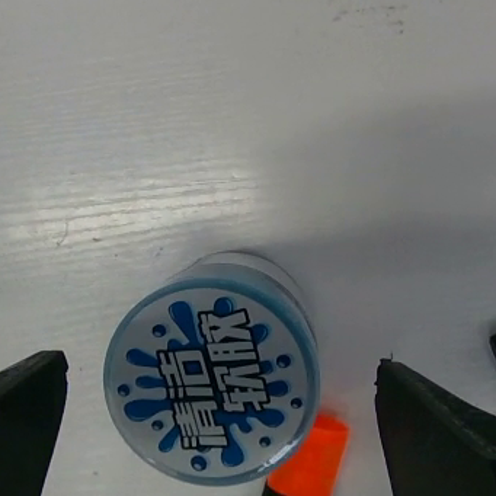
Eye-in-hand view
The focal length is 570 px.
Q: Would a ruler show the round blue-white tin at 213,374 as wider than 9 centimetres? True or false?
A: false
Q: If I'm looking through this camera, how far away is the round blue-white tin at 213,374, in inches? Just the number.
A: 6.5
